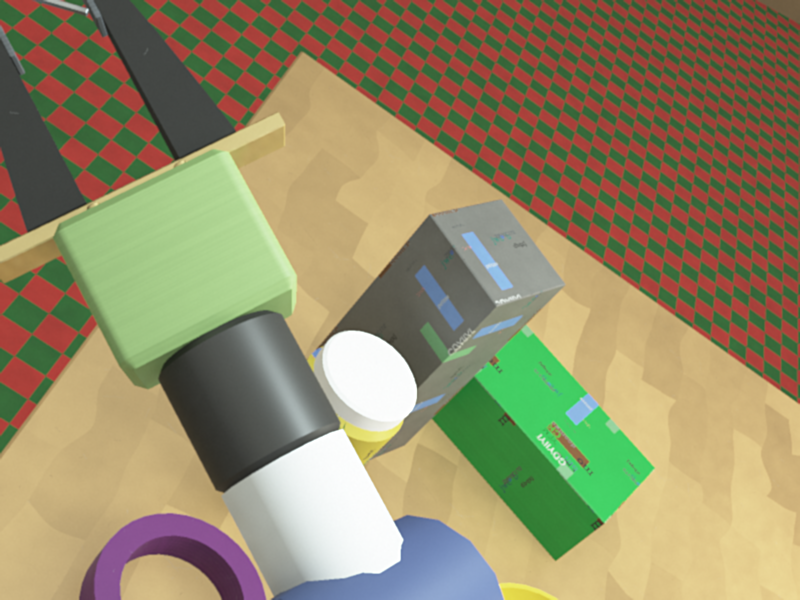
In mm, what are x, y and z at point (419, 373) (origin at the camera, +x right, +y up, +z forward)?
(12, -46, 773)

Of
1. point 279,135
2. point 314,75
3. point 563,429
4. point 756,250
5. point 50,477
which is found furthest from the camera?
point 756,250

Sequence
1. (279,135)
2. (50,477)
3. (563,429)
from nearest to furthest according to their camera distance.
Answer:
1. (279,135)
2. (50,477)
3. (563,429)

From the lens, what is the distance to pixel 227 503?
428mm

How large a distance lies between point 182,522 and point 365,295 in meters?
0.184

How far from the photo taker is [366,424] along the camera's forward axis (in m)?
0.704

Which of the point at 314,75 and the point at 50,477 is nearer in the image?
the point at 50,477

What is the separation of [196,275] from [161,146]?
5.249ft

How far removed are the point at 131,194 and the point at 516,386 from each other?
52.4 cm

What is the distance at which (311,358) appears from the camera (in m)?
0.728

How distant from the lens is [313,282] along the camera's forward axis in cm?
95.4

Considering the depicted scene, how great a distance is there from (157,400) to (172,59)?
1.259 ft

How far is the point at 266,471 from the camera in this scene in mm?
415

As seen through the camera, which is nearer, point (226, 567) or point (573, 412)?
point (226, 567)

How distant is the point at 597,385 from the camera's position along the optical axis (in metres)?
1.071

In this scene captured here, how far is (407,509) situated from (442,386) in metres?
0.105

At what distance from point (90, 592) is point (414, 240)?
0.279 meters

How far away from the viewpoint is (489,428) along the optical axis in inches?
35.49

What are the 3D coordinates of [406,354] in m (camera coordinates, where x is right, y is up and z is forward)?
(0.004, -0.035, 0.778)

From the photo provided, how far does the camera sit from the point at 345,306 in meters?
0.957

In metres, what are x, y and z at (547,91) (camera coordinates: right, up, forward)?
(0.338, 0.477, 2.804)

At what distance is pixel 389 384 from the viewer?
2.369ft
